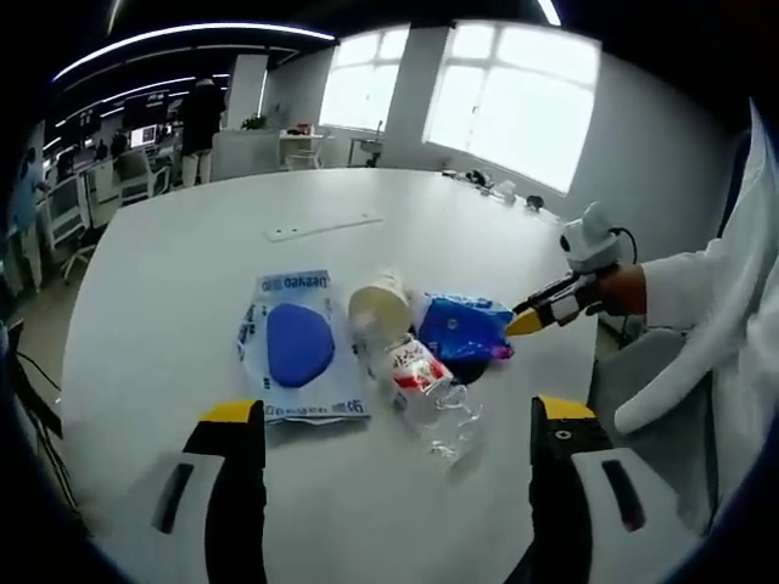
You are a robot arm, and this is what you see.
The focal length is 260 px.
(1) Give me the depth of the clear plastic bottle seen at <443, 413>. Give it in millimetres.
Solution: 190 millimeters
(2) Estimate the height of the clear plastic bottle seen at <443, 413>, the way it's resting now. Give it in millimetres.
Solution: 56 millimeters
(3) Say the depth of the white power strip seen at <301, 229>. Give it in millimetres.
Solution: 504 millimeters
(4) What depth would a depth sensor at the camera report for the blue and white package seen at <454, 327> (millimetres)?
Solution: 307 millimeters
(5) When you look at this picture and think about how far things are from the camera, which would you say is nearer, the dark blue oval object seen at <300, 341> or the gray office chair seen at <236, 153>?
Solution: The dark blue oval object
